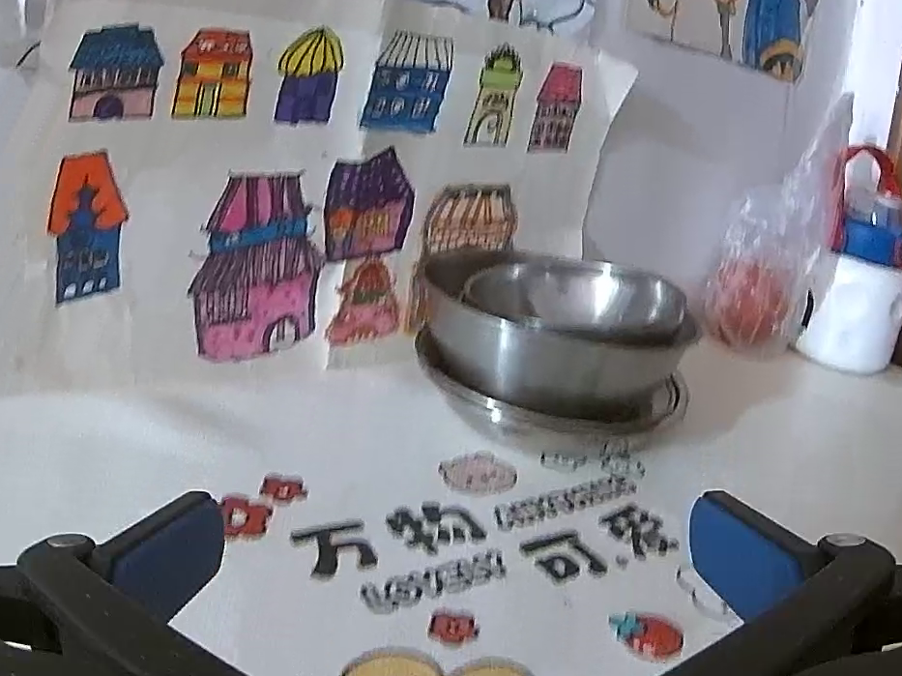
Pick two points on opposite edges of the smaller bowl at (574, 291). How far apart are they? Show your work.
Actual size ≈ 13.3 cm
Edge pixels: (470, 277), (686, 315)
Apparent size = √((686 − 470)² + (315 − 277)²) = 219 px
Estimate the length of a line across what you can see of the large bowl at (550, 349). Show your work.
Actual size ≈ 13.4 cm
Edge pixels: (426, 295), (660, 382)
Apparent size = √((660 − 426)² + (382 − 295)²) = 250 px
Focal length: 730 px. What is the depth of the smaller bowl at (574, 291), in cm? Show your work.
Depth = focal length × actual size ÷ apparent size = 730 × 13.3 ÷ 219 = 44.3 cm
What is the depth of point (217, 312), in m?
0.406
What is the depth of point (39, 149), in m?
0.317
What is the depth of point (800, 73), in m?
0.613
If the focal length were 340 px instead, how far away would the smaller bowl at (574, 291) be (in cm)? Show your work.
Depth = focal length × actual size ÷ apparent size = 340 × 13.3 ÷ 219 = 20.6 cm
